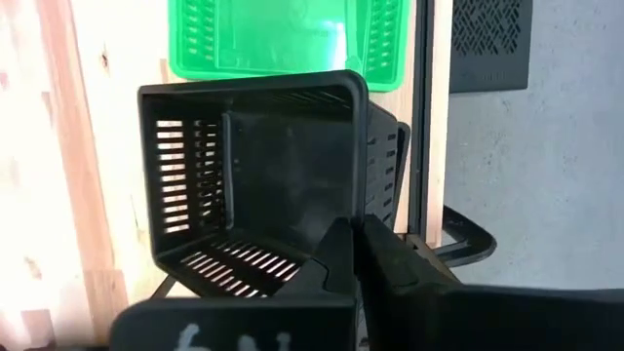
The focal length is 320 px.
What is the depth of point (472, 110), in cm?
118.1
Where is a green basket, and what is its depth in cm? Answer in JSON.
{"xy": [265, 23], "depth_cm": 29.4}
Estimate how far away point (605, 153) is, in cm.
127.2
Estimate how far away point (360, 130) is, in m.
0.101
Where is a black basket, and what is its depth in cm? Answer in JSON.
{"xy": [269, 149], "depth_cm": 19.8}
